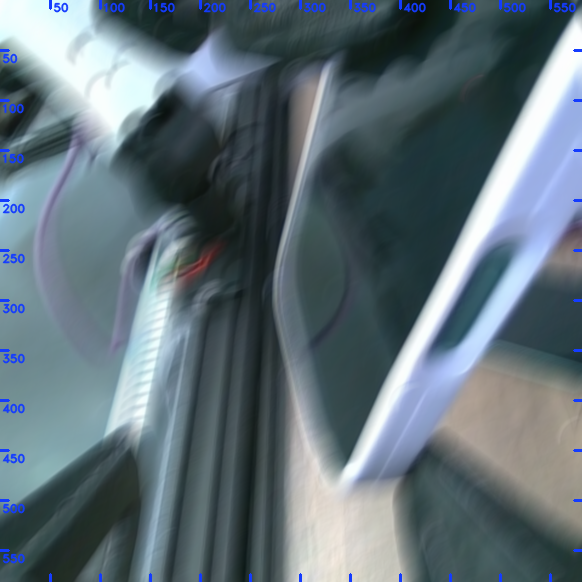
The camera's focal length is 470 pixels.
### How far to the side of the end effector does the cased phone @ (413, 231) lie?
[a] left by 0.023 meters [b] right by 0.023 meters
b

